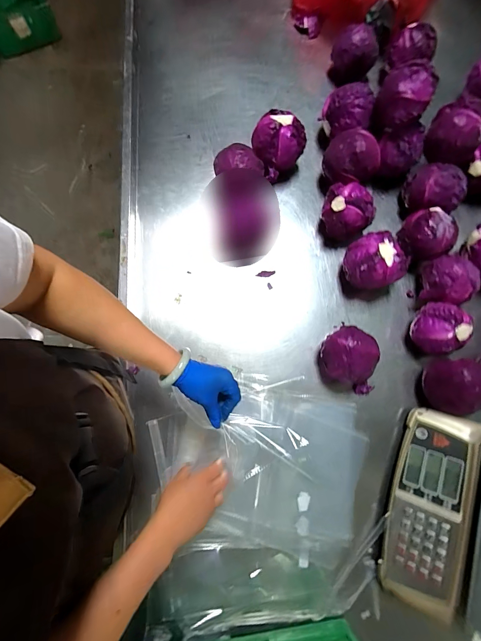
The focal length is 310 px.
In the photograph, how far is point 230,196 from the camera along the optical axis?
26.50 inches

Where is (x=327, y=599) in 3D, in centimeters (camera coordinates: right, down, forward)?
(16.2, 51.7, 56.8)

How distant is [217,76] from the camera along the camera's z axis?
2.620 ft

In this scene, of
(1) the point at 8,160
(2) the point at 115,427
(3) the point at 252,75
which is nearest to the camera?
(2) the point at 115,427

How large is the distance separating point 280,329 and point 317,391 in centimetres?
15.4

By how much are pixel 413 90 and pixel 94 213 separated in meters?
1.412

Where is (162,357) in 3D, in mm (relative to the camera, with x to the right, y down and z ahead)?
(-114, 55, 450)

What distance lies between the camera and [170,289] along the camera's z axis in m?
0.684

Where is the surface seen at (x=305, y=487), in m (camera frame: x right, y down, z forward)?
(0.128, 0.327, 0.600)

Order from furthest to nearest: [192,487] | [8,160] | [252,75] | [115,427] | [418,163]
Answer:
[8,160] > [252,75] > [418,163] > [192,487] > [115,427]

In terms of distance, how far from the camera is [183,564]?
0.561m

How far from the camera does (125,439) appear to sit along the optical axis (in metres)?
0.412

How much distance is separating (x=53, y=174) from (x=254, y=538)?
6.012ft

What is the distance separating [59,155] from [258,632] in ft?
6.530

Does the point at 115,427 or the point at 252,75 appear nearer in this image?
the point at 115,427

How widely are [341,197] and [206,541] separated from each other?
729mm

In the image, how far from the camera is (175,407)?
63.1 cm

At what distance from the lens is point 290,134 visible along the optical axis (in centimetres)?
66.0

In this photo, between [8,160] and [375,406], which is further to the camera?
[8,160]

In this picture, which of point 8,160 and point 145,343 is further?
point 8,160

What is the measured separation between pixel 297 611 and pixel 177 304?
63.5cm

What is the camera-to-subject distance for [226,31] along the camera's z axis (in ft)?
2.651

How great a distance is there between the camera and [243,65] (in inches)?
31.83
